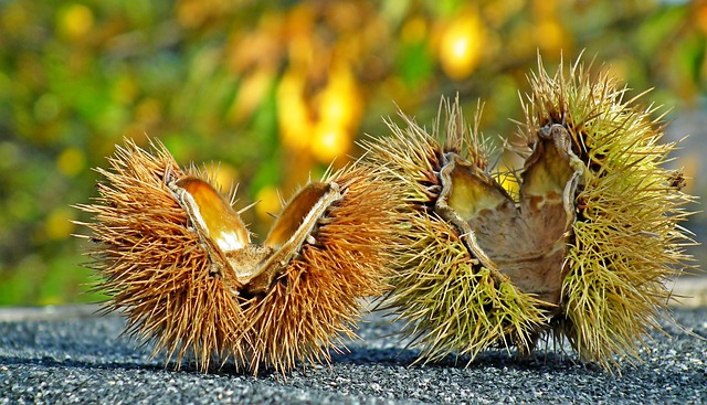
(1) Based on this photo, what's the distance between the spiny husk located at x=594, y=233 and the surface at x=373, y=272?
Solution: 5.2cm
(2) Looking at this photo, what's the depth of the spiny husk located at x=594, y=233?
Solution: 29.1cm
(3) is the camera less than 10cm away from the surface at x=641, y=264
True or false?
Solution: false
